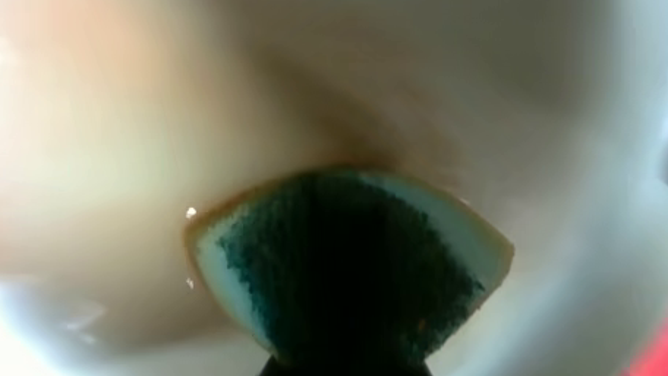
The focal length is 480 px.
- How far from the camera would you say pixel (511, 100) is? Reply in plain English.
- Roughly 9.2 cm from the viewpoint.
- Tell me the distance from the camera to pixel (66, 375). Reply in plain English.
- Somewhere near 8.6 cm.
- Could you work out the distance between pixel (240, 274) and pixel (66, 375)? Reply in plain English.
- approx 3.7 cm
- Depth reading at pixel (662, 8)? Reply in plain English.
- 9.4 cm, roughly.
- Which of pixel (415, 176) and pixel (65, 154) is at the greater distance from the camera? Reply in plain English.
- That would be pixel (415, 176).
- Depth estimate for pixel (240, 274), please. Reply in plain English.
- 8.0 cm, roughly.
- Estimate the distance between the camera and pixel (8, 157). Reply in plain English.
- Maybe 6.5 cm.
- how far apart pixel (65, 154) and pixel (511, 100)
Reply in plain English.
- Just about 7.8 cm.
